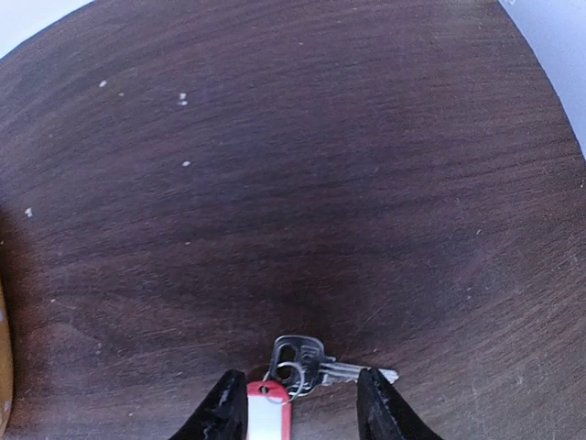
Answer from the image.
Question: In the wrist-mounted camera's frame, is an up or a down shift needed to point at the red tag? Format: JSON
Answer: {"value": "down"}

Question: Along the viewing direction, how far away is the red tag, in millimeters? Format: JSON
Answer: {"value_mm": 115}

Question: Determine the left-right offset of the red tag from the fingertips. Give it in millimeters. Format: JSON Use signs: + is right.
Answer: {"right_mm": -13}

